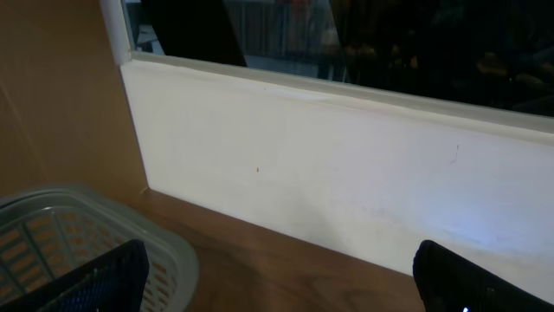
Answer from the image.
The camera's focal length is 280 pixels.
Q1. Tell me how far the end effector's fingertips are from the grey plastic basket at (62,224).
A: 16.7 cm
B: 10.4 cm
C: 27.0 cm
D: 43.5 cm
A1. D

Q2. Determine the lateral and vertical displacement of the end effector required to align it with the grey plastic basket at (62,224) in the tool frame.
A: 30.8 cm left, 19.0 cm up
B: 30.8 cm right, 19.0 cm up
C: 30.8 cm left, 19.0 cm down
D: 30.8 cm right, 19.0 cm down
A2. C

